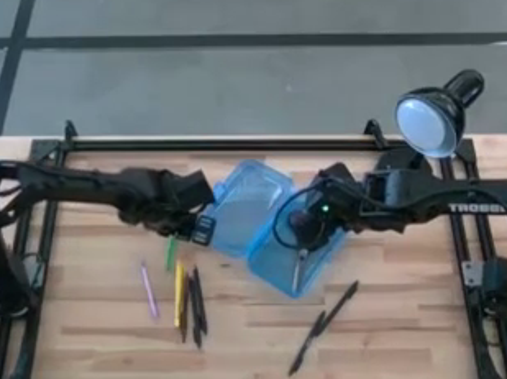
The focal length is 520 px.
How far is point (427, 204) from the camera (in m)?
0.71
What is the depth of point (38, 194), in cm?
71.5
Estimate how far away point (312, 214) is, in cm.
88.7
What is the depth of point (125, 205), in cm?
82.8
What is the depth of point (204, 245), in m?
1.00
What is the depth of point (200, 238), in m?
1.00
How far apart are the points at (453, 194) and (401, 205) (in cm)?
7.1
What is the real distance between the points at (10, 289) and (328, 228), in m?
0.56
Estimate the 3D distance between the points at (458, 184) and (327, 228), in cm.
24.8
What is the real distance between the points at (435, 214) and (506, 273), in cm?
25.1
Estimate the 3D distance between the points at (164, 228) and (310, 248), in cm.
27.0
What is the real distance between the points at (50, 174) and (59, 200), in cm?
4.2
